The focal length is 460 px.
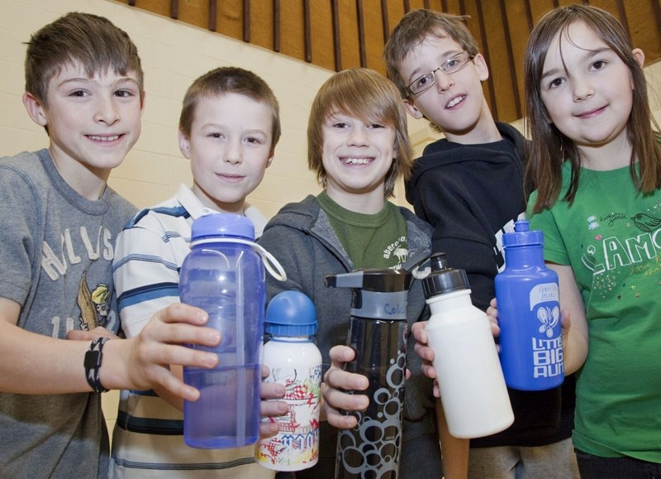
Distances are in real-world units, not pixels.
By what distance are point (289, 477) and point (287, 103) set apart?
2.29 m

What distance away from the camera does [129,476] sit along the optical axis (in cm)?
77

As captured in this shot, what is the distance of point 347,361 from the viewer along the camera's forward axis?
60 centimetres

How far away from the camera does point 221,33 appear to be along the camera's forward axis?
2.57 meters

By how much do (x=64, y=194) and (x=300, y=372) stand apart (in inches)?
22.9

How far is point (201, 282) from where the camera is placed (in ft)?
1.80

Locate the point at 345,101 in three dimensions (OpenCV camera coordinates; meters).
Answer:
(0.03, -0.30, 1.01)

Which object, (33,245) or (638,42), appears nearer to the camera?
(33,245)

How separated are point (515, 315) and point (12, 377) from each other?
0.69 meters

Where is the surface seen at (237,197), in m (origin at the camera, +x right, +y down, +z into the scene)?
(-0.21, -0.09, 1.03)

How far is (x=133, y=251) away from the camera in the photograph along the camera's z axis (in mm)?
806

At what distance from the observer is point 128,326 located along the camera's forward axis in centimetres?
74

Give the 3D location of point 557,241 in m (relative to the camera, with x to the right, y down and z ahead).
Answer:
(0.44, 0.00, 0.90)

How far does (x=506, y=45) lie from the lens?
3352 millimetres

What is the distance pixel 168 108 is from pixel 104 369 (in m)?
2.03

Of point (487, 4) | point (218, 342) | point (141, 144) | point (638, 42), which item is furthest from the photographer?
point (487, 4)

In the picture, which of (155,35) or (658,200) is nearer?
(658,200)

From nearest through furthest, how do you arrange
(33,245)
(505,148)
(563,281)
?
(33,245) < (563,281) < (505,148)

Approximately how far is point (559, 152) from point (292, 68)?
2129mm

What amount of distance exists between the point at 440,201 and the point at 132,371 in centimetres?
72

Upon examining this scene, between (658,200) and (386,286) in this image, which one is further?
(658,200)

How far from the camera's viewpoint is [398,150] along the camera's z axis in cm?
106

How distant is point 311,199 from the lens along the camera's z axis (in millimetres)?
990
